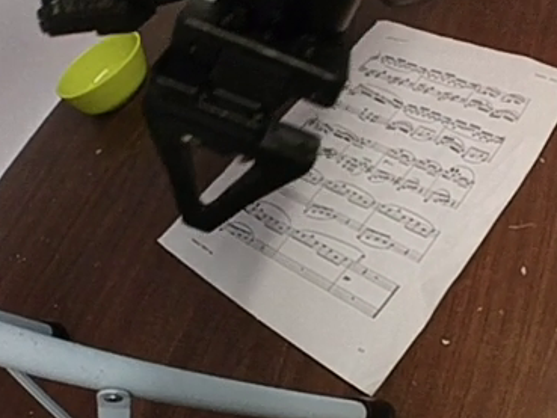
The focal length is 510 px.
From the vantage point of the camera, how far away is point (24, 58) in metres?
0.61

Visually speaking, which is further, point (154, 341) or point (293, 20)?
point (154, 341)

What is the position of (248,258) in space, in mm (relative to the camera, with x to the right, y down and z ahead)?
(-21, 35, 352)

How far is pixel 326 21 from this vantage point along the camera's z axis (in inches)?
7.30

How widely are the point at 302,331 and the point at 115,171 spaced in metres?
0.27

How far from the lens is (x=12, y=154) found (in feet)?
1.99

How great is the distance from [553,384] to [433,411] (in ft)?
0.22

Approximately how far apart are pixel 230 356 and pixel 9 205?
0.36m

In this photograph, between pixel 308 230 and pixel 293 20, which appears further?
pixel 308 230

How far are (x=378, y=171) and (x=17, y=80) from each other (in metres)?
0.50

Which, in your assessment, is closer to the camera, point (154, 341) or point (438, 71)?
point (154, 341)

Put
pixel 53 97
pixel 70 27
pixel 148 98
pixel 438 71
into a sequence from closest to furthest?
pixel 148 98 → pixel 70 27 → pixel 438 71 → pixel 53 97

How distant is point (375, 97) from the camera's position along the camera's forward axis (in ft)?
1.35

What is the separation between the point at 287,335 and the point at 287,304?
0.073 feet

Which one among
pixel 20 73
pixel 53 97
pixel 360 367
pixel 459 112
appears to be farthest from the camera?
pixel 53 97

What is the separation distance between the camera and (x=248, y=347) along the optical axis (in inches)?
12.24

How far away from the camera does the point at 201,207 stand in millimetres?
227

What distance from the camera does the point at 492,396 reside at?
0.24 meters

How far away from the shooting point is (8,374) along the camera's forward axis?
37.2cm

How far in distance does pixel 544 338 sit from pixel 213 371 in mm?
199

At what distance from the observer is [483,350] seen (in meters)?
0.26

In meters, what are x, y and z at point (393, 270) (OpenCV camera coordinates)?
(0.071, 0.038, 0.306)

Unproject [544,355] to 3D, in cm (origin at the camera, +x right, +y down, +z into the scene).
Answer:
(14.2, 7.9, 23.9)
